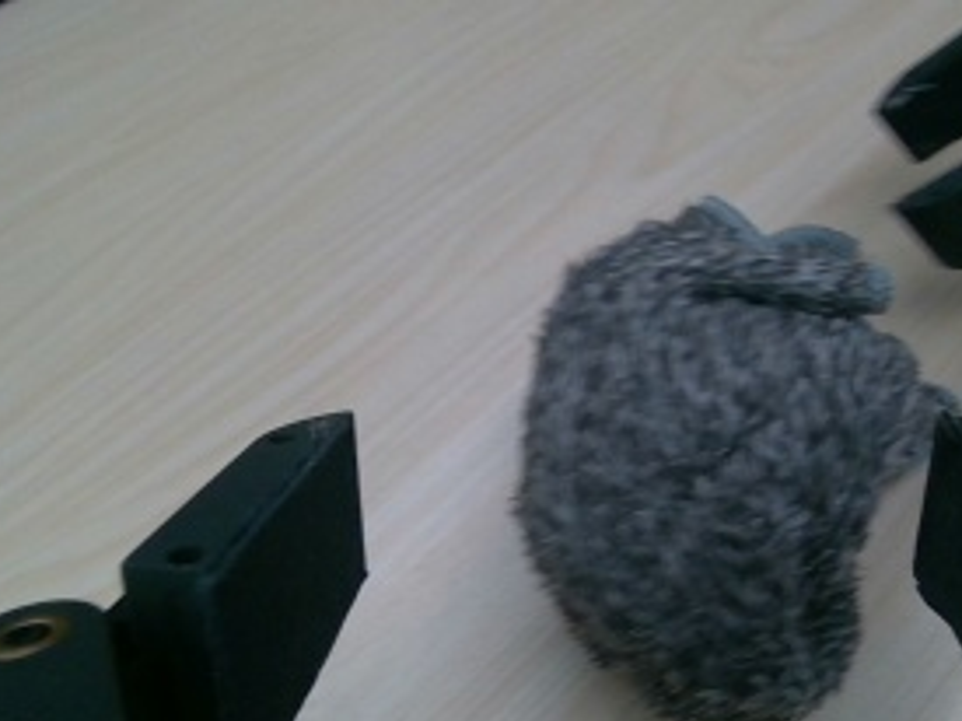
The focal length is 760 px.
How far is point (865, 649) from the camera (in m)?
0.171
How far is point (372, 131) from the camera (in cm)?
29.8
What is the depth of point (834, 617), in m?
0.137
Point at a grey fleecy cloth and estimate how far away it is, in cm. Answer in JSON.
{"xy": [729, 411], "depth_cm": 13.7}
